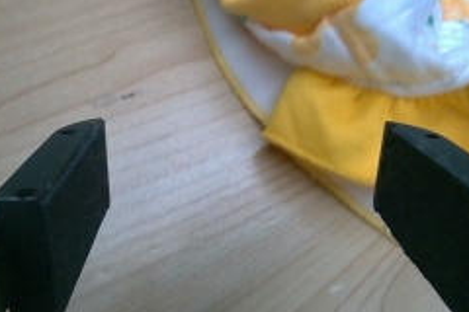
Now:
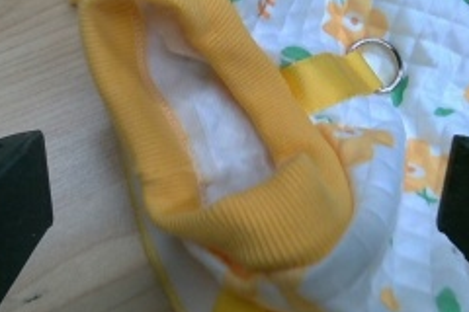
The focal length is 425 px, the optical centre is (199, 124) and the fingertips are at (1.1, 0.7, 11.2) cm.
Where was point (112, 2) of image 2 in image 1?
out of view
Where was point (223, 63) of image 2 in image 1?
out of view
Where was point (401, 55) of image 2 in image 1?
out of view
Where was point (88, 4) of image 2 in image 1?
out of view
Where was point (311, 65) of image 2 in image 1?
out of view
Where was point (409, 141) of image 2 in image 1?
out of view
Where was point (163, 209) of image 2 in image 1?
out of view
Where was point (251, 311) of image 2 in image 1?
[314, 78]
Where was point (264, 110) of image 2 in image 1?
out of view
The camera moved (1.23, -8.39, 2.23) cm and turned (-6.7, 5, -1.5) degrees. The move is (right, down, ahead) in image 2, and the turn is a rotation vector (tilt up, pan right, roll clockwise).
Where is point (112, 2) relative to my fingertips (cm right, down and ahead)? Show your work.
In image 1: out of view, so can't triangulate
Depth by eye ≈ 12.9 cm
Right of the camera = (x - centre x) × depth / focal length = (112 - 199) × 12.9 / 425 = -2.6 cm
Down from the camera = (y - centre y) × depth / focal length = (2 - 124) × 12.9 / 425 = -3.7 cm
Offset = (right, down, depth) - fingertips = (-2.6, -3.7, 12.9) - (1.1, 0.7, 11.2) = (-3.7, -4.4, 1.7) cm
Between the fingers? no
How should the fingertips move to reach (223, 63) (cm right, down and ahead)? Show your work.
In image 1: out of view, so can't triangulate
Depth by eye ≈ 14.1 cm
Right of the camera = (x - centre x) × depth / focal length = (223 - 199) × 14.1 / 425 = 0.8 cm
Down from the camera = (y - centre y) × depth / focal length = (63 - 124) × 14.1 / 425 = -2.0 cm
Offset = (right, down, depth) - fingertips = (0.8, -2.0, 14.1) - (1.1, 0.7, 11.2) = (-0.3, -2.7, 2.9) cm
Between the fingers? no
